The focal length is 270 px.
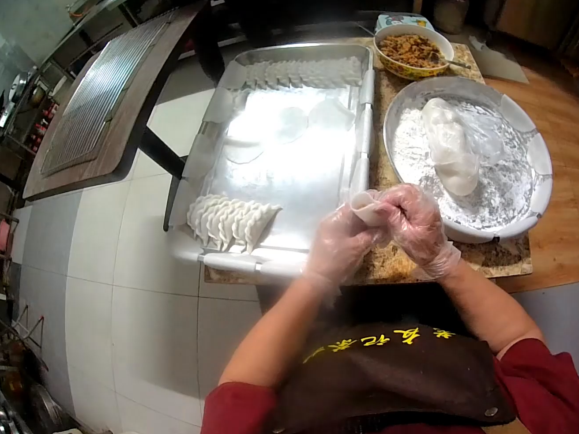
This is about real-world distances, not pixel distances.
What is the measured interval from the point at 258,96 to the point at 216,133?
0.149m

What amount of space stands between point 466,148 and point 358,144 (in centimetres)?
22.3

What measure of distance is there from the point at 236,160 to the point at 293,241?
9.20 inches

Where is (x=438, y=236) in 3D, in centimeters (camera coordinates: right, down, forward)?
(19.0, 2.3, 31.0)

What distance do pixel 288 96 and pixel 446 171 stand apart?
42.3 centimetres

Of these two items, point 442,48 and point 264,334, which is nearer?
point 264,334

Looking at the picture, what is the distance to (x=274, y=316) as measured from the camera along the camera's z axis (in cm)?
34.0

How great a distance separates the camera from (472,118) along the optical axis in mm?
488

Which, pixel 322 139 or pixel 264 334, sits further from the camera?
pixel 322 139

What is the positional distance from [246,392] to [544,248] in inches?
48.60

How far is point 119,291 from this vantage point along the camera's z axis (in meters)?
1.155

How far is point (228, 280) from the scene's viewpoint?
0.532 m

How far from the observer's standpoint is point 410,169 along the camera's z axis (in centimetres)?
47.8

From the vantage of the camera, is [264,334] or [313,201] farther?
[313,201]

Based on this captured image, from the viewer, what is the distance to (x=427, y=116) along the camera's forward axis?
0.494 metres

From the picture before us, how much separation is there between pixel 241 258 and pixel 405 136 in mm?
403

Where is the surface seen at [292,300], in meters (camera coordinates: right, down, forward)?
(0.002, 0.108, 0.338)

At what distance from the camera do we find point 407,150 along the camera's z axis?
487 millimetres

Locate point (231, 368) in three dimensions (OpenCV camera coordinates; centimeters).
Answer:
(-8.8, 20.7, 33.1)

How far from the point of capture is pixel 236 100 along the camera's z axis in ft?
2.125

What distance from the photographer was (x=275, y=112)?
2.062 ft
